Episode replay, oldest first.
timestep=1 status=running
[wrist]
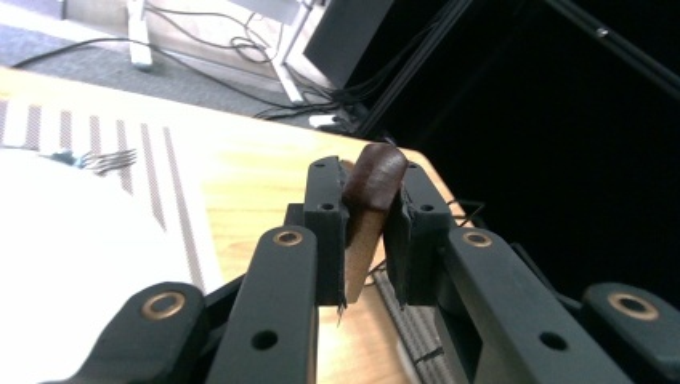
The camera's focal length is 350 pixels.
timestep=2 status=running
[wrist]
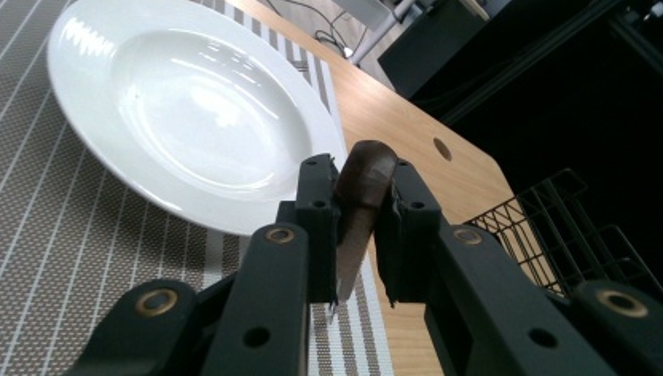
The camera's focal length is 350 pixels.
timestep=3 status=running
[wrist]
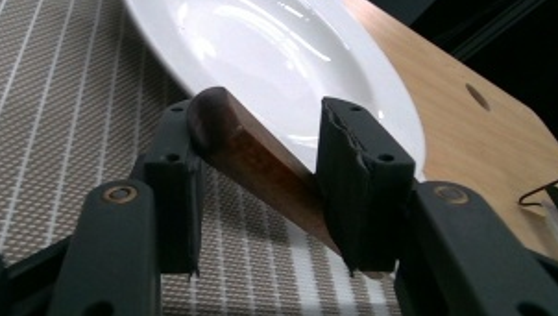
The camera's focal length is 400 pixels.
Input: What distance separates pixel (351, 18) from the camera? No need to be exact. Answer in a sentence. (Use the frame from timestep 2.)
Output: Pixel (351, 18) sits 257 centimeters from the camera.
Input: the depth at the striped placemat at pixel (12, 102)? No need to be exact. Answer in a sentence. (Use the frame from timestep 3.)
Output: From the lens, the striped placemat at pixel (12, 102) is about 13 centimeters away.
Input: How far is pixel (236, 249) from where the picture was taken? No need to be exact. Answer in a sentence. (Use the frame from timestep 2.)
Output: The camera is separated from pixel (236, 249) by 23 centimeters.
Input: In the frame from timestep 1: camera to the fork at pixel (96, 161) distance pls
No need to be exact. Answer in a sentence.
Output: The depth of the fork at pixel (96, 161) is 32 centimeters.
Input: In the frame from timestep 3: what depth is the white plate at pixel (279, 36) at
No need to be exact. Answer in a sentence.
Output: In camera coordinates, the white plate at pixel (279, 36) has a depth of 28 centimeters.
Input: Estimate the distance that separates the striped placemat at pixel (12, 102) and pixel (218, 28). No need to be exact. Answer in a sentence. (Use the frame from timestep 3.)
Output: Taking depth into account, the striped placemat at pixel (12, 102) and pixel (218, 28) are 14 centimeters apart.
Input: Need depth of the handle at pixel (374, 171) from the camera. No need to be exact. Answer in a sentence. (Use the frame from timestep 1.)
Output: Looking through the camera, the handle at pixel (374, 171) is about 9 centimeters away.
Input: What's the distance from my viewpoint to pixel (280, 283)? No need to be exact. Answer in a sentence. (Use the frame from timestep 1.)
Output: The camera sees pixel (280, 283) at a depth of 6 centimeters.
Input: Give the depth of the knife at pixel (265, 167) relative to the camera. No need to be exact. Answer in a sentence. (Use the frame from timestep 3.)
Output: The depth of the knife at pixel (265, 167) is 9 centimeters.
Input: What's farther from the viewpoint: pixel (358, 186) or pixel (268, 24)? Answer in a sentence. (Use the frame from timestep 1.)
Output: From the camera's viewpoint, the farther of pixel (358, 186) and pixel (268, 24) is pixel (268, 24).
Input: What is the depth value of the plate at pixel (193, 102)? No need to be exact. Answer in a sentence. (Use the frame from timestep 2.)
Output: Relative to the camera, the plate at pixel (193, 102) sits at a depth of 26 centimeters.
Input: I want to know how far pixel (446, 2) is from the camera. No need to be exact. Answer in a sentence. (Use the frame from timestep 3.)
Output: The depth of pixel (446, 2) is 177 centimeters.
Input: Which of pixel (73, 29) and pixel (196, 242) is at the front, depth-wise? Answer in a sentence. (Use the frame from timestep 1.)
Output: Looking at pixel (73, 29) and pixel (196, 242), what sits nearer the lens is pixel (196, 242).
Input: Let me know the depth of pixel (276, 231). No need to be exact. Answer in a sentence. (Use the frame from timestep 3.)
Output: The range from the camera to pixel (276, 231) is 19 centimeters.
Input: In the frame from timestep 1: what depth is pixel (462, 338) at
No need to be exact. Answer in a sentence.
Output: Relative to the camera, pixel (462, 338) sits at a depth of 7 centimeters.
